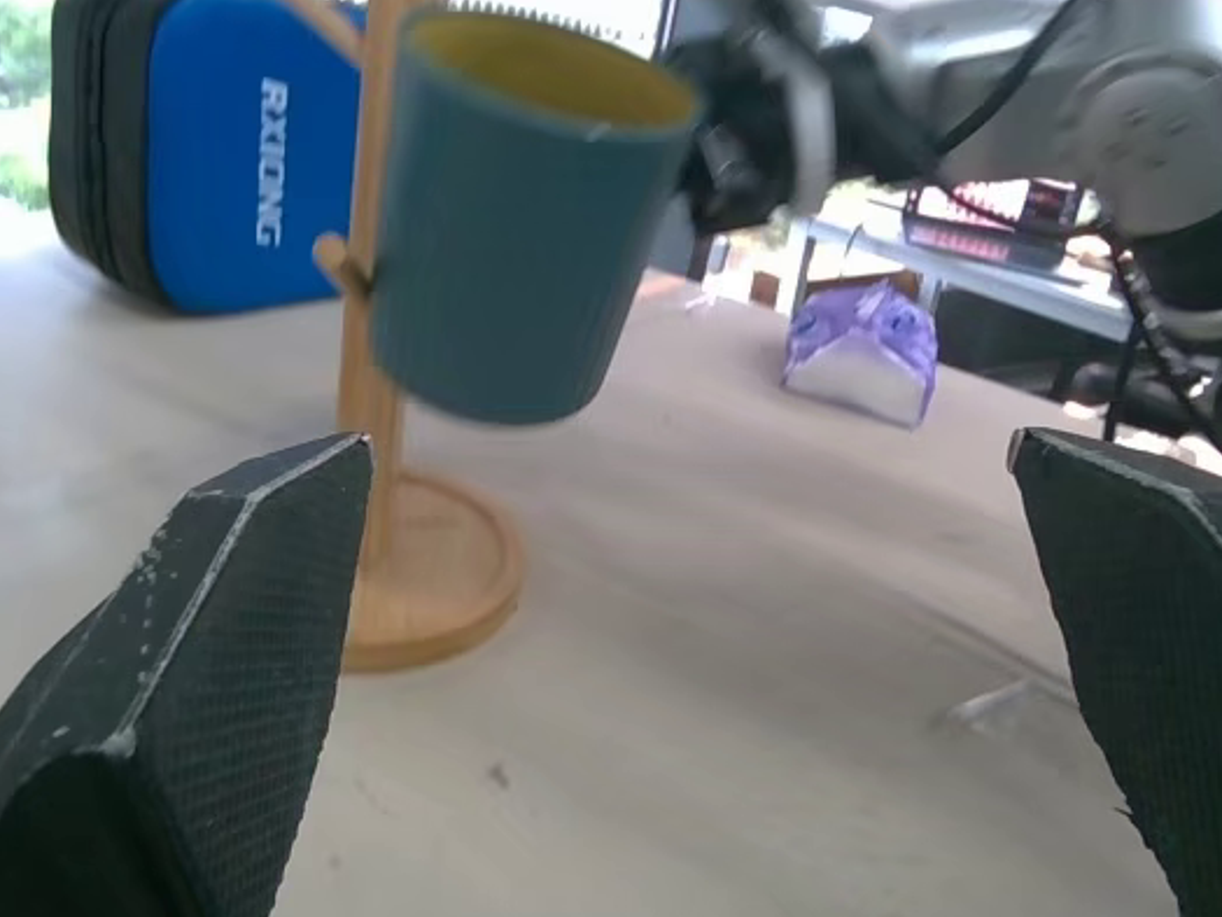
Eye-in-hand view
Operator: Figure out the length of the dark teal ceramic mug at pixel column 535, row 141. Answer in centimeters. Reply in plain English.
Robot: Roughly 10.9 cm at its longest.
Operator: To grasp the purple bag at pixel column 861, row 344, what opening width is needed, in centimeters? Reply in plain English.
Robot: Approximately 10.4 cm.
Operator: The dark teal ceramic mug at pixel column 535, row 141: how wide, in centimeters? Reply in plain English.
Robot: Probably around 7.3 cm.
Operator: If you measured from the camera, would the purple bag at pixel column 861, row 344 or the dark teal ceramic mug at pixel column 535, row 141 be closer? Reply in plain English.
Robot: Pretty sure it's the dark teal ceramic mug.
